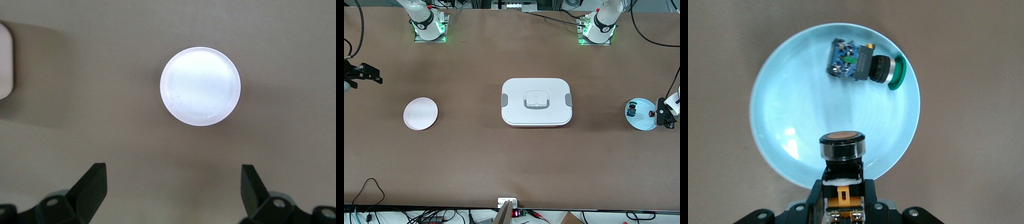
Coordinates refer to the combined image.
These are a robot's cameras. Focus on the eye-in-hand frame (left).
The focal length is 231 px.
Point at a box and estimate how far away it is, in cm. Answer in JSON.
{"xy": [5, 68], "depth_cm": 54.5}
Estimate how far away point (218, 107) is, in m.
0.551
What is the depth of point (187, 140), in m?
0.577
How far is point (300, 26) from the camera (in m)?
0.504
